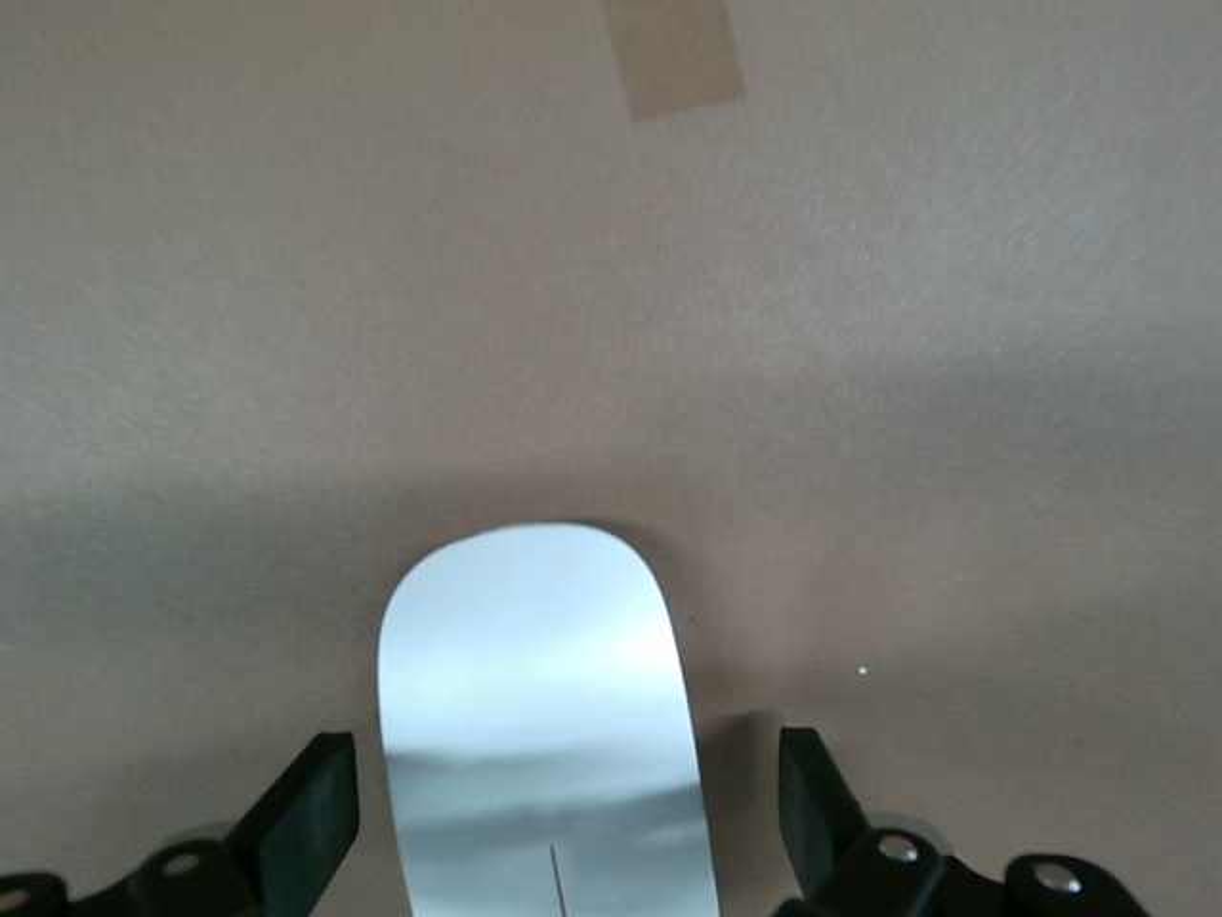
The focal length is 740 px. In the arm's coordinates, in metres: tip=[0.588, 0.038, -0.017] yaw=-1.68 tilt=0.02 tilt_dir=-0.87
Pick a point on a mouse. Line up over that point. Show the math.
Mouse: at (537, 725)
Where the gripper would land: (570, 746)
Error right in the image: about -0.005 m
Error up in the image: about 0.015 m
Image right, in the arm's axes = (cos(yaw), sin(yaw)) = (cos(-1.68), sin(-1.68)) = (-0.109, -0.994)
Image up, in the arm's axes = (-sin(yaw), cos(yaw)) = (0.994, -0.109)
Move = error right * image right + error up * image up = -0.005 * (-0.109, -0.994) + 0.015 * (0.994, -0.109) = (0.015, 0.003) m
New position = tip + move = (0.588, 0.038) + (0.015, 0.003) = (0.603, 0.041) m
Distance to move = sqrt(0.015^2 + 0.003^2) = 0.015 m
Lined up to begin with (within 0.02 m)? 0.015 < 0.02, so yes
